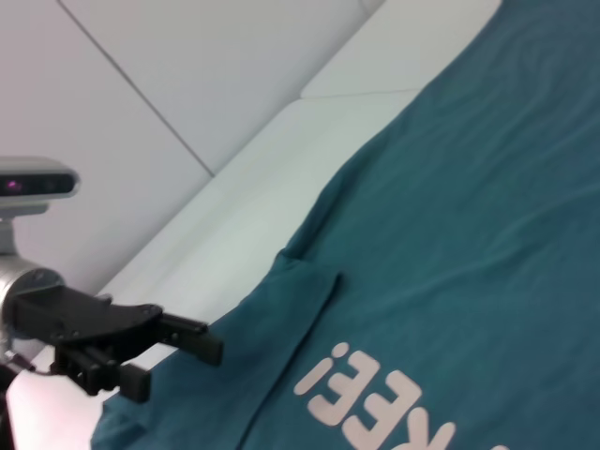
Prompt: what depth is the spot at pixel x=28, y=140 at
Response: about 745mm

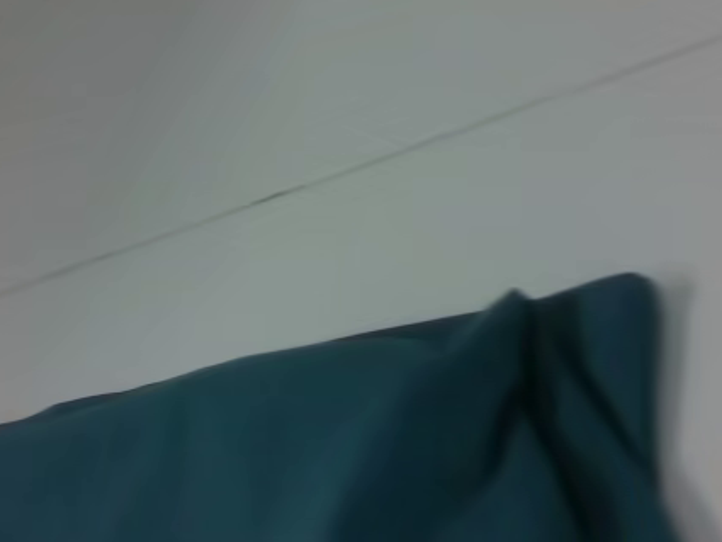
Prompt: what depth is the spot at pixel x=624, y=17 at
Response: about 427mm

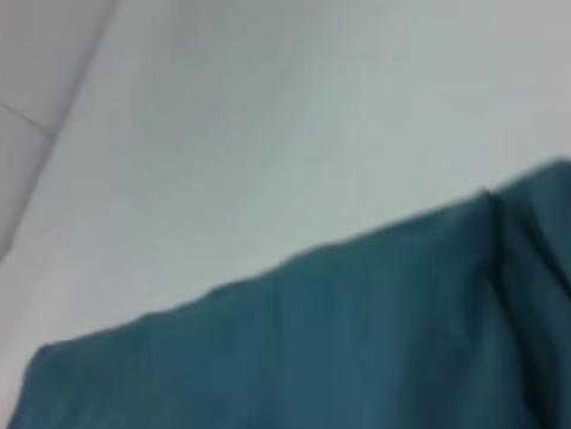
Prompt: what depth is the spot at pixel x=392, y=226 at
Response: about 382mm

